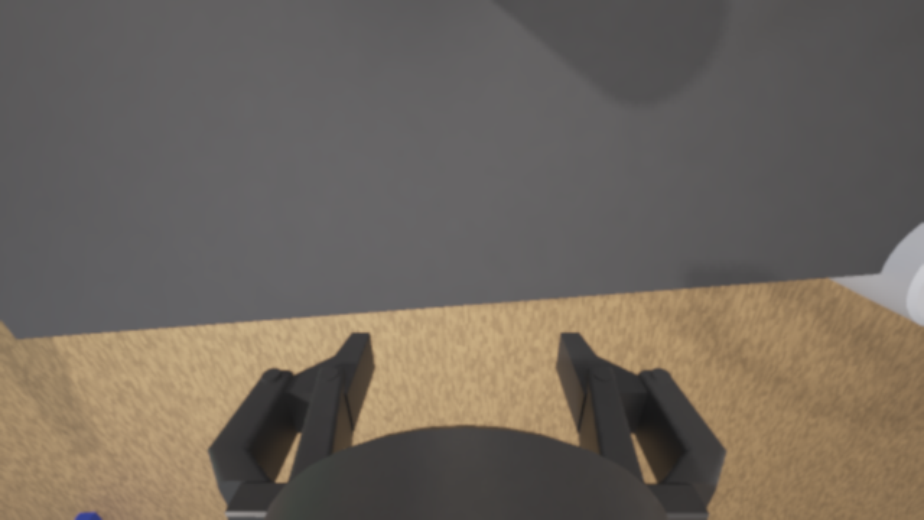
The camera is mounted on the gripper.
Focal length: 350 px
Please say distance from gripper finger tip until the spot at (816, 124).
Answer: 239mm
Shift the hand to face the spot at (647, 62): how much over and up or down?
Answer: Right 94mm; up 89mm
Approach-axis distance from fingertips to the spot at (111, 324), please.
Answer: 111mm
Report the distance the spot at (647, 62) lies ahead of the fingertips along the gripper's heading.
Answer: 119mm
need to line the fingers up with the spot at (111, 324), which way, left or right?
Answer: Left
